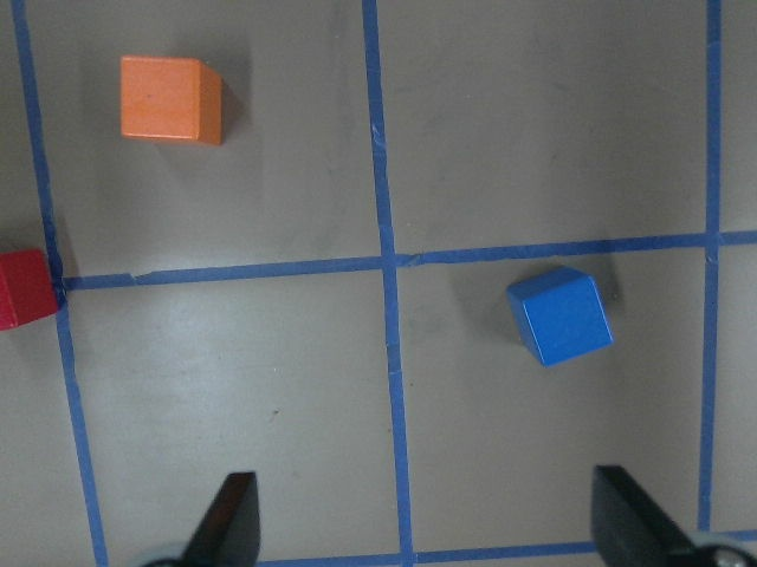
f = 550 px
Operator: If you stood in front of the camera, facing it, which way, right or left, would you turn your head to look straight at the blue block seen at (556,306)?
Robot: left
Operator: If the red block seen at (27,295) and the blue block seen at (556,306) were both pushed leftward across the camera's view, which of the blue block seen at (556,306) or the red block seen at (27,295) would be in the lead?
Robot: the red block
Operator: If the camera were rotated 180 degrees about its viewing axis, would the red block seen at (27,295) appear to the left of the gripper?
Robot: no
